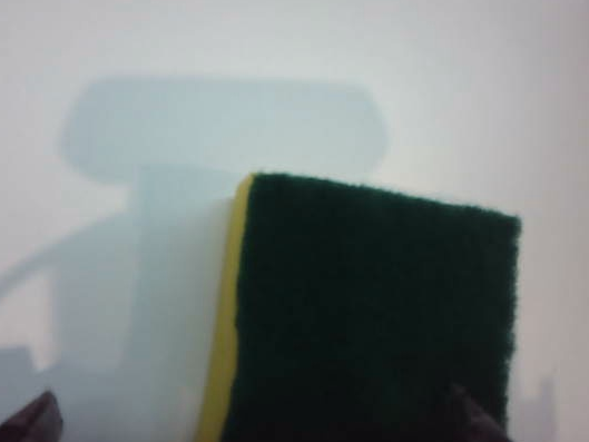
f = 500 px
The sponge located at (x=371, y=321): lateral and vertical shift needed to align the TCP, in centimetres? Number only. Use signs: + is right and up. [2.5, 0.2]
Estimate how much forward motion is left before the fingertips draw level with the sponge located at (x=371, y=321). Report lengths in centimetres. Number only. 2.3
